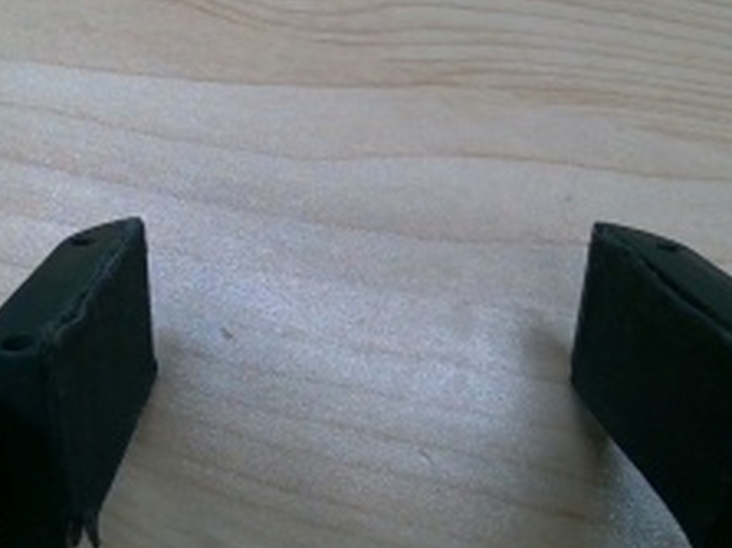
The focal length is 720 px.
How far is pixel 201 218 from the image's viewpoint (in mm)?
117

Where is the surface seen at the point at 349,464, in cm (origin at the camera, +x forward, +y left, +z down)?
(10.2, 0.3, 2.7)

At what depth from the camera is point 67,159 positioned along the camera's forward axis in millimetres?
120

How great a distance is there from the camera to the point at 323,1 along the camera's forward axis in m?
0.142

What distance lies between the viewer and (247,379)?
0.348ft

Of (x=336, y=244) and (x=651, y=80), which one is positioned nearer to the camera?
(x=336, y=244)

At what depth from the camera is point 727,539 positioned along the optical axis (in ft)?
0.236

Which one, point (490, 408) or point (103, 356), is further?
point (490, 408)

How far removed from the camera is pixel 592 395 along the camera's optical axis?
0.330ft

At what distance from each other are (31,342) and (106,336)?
0.012 m

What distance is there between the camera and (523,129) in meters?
0.131

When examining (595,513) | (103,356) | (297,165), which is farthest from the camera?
(297,165)

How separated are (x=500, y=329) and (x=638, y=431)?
3.3 centimetres

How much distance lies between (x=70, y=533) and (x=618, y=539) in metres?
0.072

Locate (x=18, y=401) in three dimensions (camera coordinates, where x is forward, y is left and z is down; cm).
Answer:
(6.1, 3.1, 1.1)

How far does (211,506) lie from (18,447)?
0.132 ft

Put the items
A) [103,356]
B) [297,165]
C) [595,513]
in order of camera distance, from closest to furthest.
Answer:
[103,356] → [595,513] → [297,165]

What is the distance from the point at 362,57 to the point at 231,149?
1.28 inches

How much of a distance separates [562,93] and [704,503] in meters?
0.085

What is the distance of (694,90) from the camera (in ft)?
0.454

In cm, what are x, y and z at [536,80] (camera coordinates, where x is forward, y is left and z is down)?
(13.7, -3.2, -3.7)

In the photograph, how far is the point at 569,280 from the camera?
118mm

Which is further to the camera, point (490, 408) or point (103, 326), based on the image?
point (490, 408)
